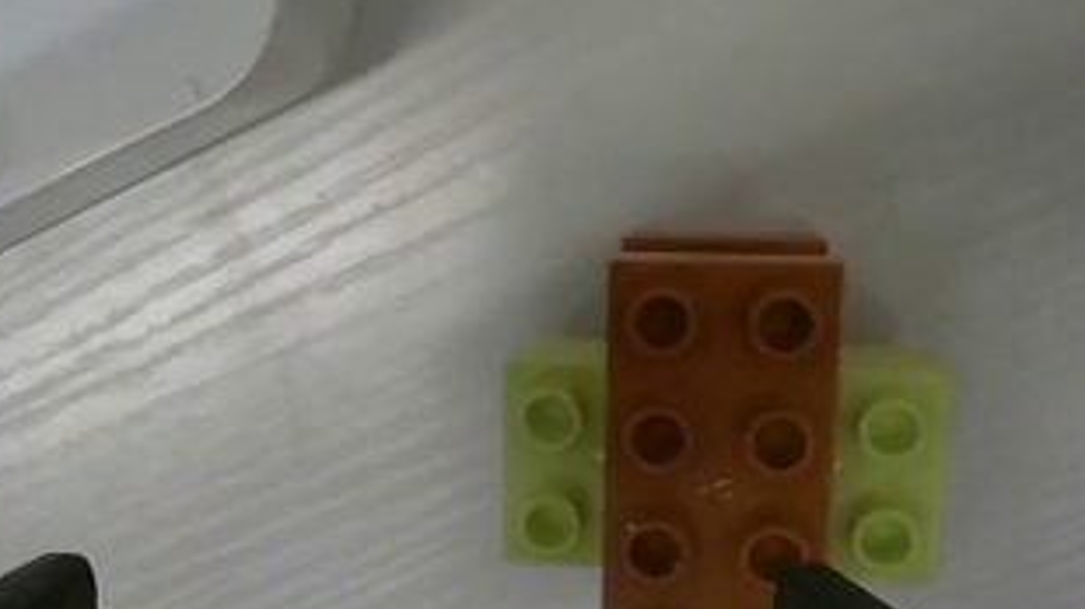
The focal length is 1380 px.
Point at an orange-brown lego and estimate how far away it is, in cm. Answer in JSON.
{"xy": [719, 323], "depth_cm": 18.3}
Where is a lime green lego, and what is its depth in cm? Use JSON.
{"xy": [558, 376], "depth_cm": 19.9}
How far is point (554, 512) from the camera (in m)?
0.20
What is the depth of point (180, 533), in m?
0.25
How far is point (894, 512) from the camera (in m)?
0.19
